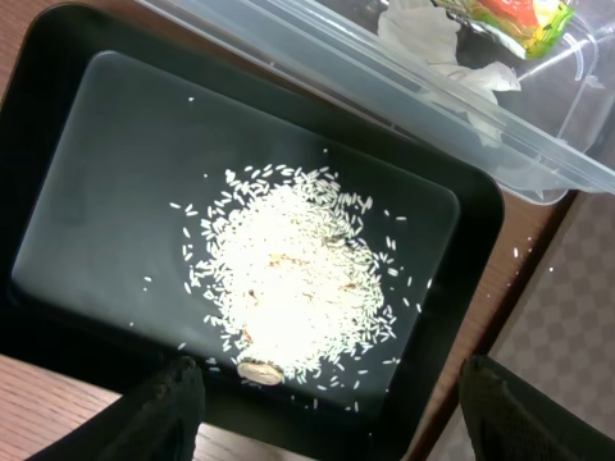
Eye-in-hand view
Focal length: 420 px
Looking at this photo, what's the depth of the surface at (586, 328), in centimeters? 27.4 cm.
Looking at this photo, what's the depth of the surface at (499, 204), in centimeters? 22.8 cm.
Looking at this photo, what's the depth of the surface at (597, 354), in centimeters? 27.5 cm.
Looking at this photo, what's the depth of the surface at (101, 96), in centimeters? 25.6 cm.
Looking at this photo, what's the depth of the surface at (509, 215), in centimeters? 27.0 cm.
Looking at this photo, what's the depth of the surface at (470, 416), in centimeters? 8.6 cm.
